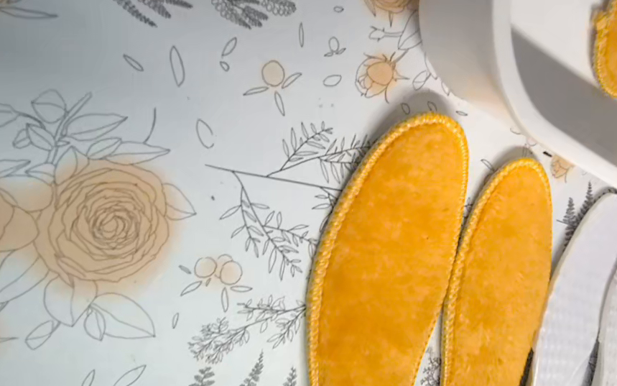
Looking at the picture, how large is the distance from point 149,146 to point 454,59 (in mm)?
118

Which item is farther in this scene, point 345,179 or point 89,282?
point 345,179

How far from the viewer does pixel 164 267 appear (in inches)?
7.75

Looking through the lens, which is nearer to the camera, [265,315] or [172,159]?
[172,159]

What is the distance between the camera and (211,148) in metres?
0.192

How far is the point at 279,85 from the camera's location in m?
0.196

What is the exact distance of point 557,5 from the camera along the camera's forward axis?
23.5cm

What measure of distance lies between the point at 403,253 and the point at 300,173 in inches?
2.55

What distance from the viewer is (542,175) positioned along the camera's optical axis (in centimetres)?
25.9

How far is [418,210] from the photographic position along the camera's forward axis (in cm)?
22.9

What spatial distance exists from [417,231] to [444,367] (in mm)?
82

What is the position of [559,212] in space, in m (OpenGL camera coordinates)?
(0.158, -0.012, -0.283)

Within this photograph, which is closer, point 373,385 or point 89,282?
point 89,282

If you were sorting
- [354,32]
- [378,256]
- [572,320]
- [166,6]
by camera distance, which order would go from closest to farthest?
1. [166,6]
2. [354,32]
3. [378,256]
4. [572,320]

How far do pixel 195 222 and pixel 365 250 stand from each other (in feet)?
0.247

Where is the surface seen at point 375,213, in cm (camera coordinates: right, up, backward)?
(3.2, -0.8, -22.0)

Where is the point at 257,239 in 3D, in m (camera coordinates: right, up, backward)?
(-0.019, -0.017, -0.209)

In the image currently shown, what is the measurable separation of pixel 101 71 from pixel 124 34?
14 mm

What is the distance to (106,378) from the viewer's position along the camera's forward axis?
0.199 m

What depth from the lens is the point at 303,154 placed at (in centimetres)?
20.7

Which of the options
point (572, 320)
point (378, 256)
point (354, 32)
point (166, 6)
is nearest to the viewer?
point (166, 6)

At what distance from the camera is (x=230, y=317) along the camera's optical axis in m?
0.213

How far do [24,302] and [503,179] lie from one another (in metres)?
0.212
